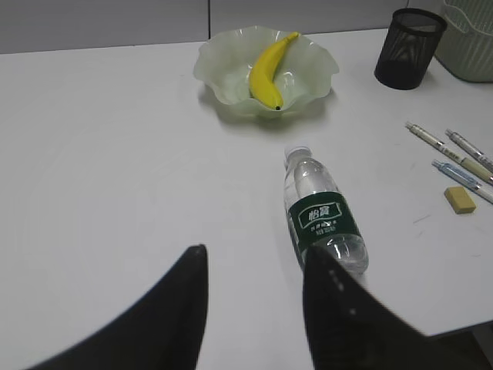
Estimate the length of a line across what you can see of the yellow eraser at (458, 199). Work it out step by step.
Actual span ~ 2.4 cm
Opposite edges: (451, 205), (467, 194)
Apparent span = sqrt((467 - 451)**2 + (205 - 194)**2) = 19 px
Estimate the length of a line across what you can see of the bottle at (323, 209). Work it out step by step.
Actual span ~ 6.4 cm
Opposite edges: (288, 220), (346, 203)
Apparent span = sqrt((346 - 288)**2 + (220 - 203)**2) = 60 px
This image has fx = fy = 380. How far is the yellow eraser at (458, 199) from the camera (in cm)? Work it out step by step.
Distance from the camera = focal length * actual span / apparent span = 380 * 2.4 / 19 = 48.0 cm
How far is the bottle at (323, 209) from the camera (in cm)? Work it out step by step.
Distance from the camera = focal length * actual span / apparent span = 380 * 6.4 / 60 = 40.5 cm
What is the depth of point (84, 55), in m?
0.643
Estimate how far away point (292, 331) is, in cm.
35.0
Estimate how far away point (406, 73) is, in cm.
60.5
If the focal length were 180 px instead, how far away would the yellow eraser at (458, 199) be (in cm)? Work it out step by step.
Distance from the camera = focal length * actual span / apparent span = 180 * 2.4 / 19 = 22.7 cm
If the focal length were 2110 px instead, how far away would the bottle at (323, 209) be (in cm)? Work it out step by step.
Distance from the camera = focal length * actual span / apparent span = 2110 * 6.4 / 60 = 225.1 cm
